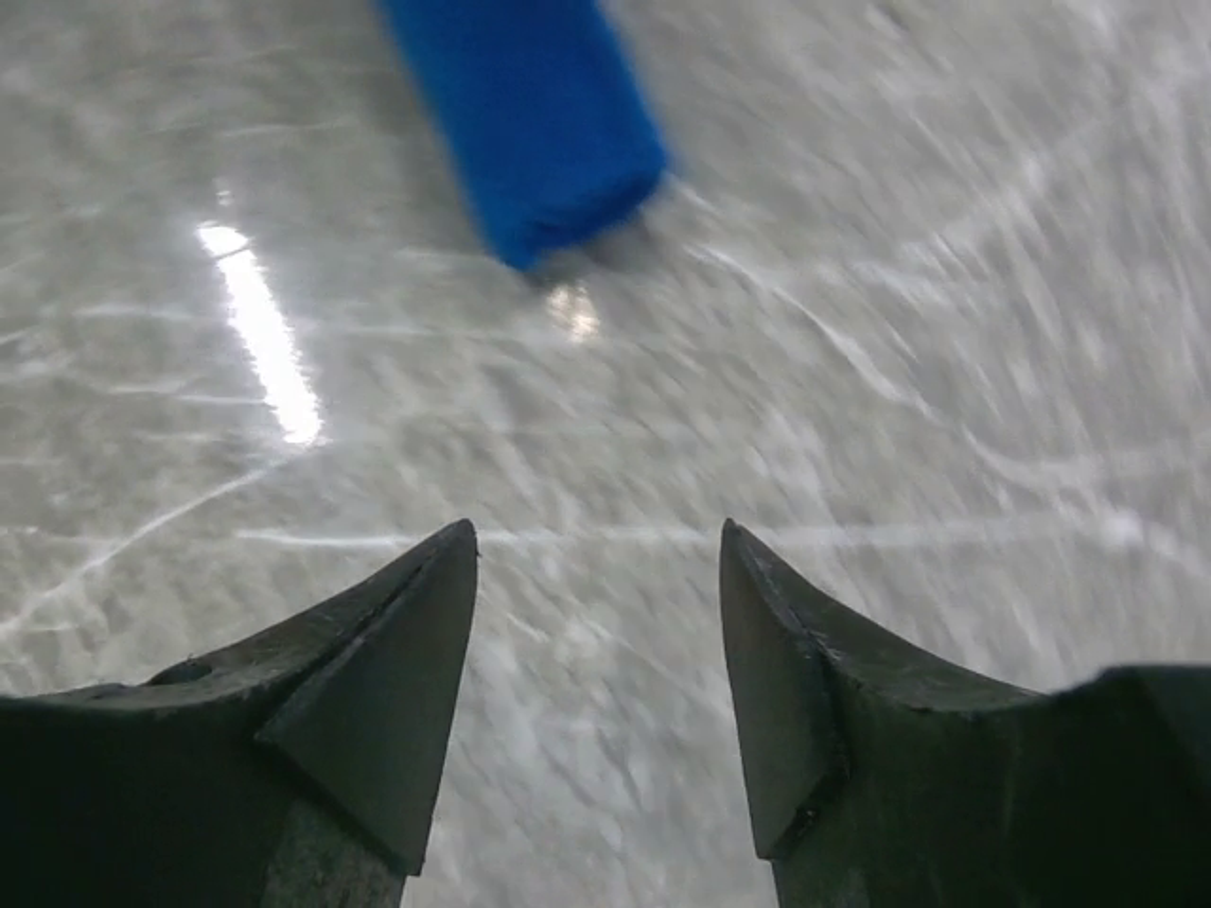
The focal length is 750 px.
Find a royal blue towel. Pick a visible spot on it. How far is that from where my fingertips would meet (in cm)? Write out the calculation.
Where the fingertips would meet: pixel (594, 542), depth ≈ 14.9 cm
Royal blue towel: pixel (532, 93), depth ≈ 22.4 cm
Forward = object depth − fingertip depth = 22.4 − 14.9 = 7.5 cm
Right of the fingertips ≈ -2.1 cm
Down from the fingertips ≈ -12.7 cm
Total distance = √(forward² + right² + down²) = √(7.5² + (-2.1)² + (-12.7)²) = 14.9 cm
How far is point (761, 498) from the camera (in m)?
0.292
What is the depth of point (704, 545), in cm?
28.9
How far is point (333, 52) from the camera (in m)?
0.278
